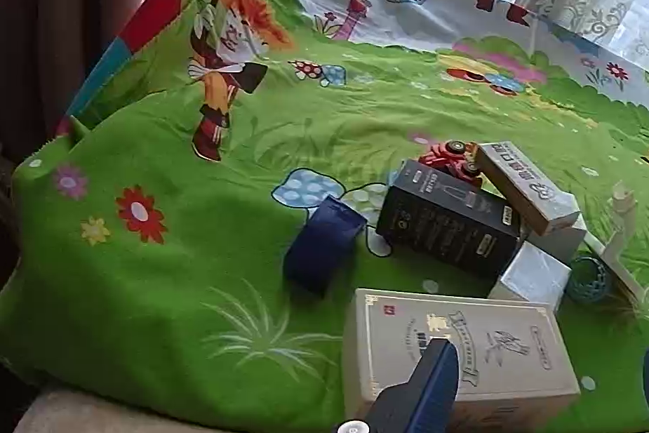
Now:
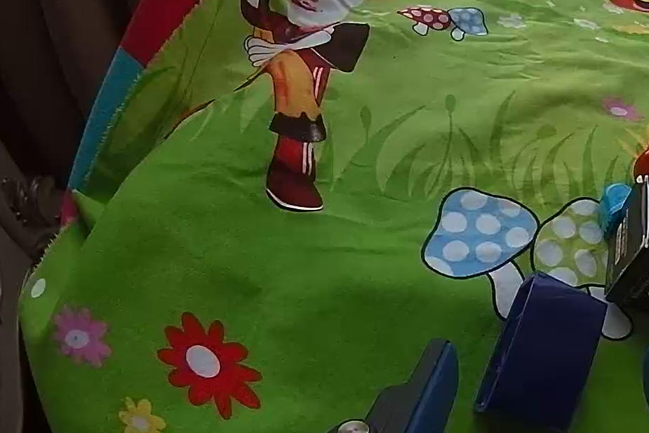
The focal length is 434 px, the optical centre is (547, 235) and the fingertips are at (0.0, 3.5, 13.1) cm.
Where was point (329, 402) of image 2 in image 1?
[201, 252]
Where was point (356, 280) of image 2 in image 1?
[231, 195]
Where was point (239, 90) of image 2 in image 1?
[183, 87]
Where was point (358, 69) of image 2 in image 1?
[255, 92]
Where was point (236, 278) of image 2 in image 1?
[166, 179]
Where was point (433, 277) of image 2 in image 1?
[275, 203]
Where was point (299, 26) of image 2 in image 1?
[222, 59]
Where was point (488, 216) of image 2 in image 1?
[315, 184]
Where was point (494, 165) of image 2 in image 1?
[326, 159]
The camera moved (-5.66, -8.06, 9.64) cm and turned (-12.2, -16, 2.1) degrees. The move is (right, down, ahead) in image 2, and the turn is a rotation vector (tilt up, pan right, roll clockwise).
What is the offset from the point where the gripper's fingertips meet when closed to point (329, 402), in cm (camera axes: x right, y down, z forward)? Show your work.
In image 1: (201, 252)
Lens distortion: large, but it has little effect on this depth
With the camera's turn undone = (201, 252) rotated by (12.2, 16, -2.1) degrees = (364, 172)
Shift in y = 172 − 402 = -230 px
Pixels from centre = 172 − 235 = -63 px
Depth = (focal length × move down − pixels from centre × move ahead) ÷ shift = (434 × (-8.06) − (-63) × 9.64) ÷ (-230) = (-3498.04 − (-607.32)) ÷ (-230) = -2890.72 ÷ (-230) = 12.6 cm
Right of the camera ≈ -7.4 cm
Down from the camera ≈ 5.7 cm
Offset = (right, down, depth) − fingertips = (-7.4, 5.7, 12.6) − (0.0, 3.5, 13.1) = (-7.4, 2.2, -0.5) cm
Between the fingers? no
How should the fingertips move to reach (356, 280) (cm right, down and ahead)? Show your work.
In image 1: (231, 195)
Lens distortion: large, but it has little effect on this depth
With the camera's turn undone = (231, 195) rotated by (12.2, 16, -2.1) degrees = (378, 119)
Shift in y = 119 − 280 = -161 px
Pixels from centre = 119 − 235 = -116 px
Depth = (focal length × move down − pixels from centre × move ahead) ÷ shift = (434 × (-8.06) − (-116) × 9.64) ÷ (-161) = (-3498.04 − (-1118.24)) ÷ (-161) = -2379.8 ÷ (-161) = 14.8 cm
Right of the camera ≈ -7.0 cm
Down from the camera ≈ 1.7 cm
Offset = (right, down, depth) − fingertips = (-7.0, 1.7, 14.8) − (0.0, 3.5, 13.1) = (-7.0, -1.8, 1.7) cm
Between the fingers? no
